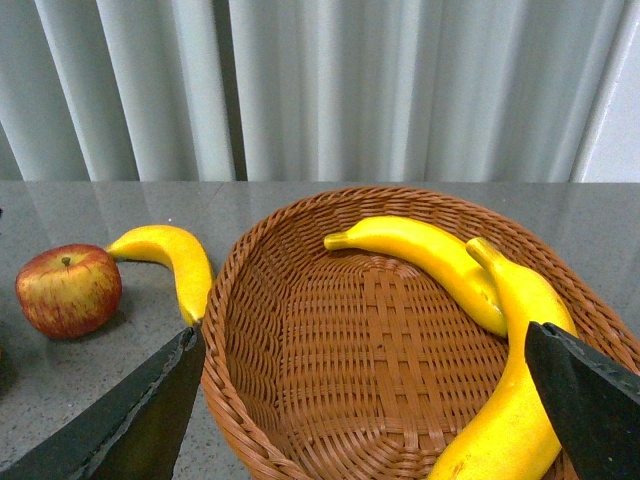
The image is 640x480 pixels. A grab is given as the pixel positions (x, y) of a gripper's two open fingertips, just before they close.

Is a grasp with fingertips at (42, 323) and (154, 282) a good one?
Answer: No

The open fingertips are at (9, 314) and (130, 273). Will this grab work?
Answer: Yes

